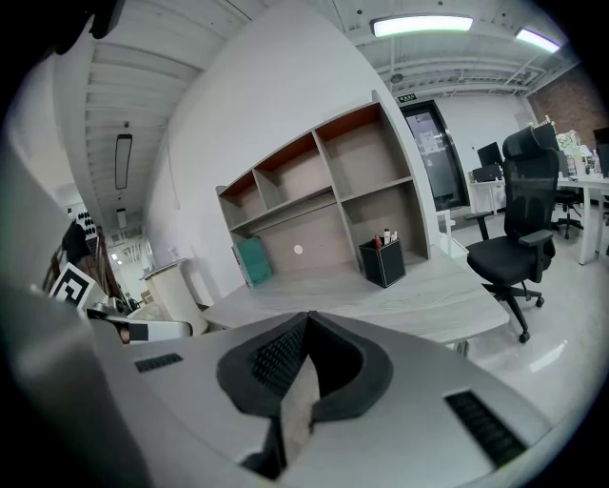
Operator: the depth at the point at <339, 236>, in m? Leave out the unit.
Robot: 0.638
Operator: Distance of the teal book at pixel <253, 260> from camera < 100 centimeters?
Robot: yes
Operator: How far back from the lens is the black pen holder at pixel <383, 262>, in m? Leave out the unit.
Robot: 0.344
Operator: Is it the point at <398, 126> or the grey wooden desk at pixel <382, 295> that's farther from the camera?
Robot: point at <398, 126>
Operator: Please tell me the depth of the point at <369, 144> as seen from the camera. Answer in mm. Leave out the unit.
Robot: 478
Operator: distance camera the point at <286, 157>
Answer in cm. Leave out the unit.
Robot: 58.8
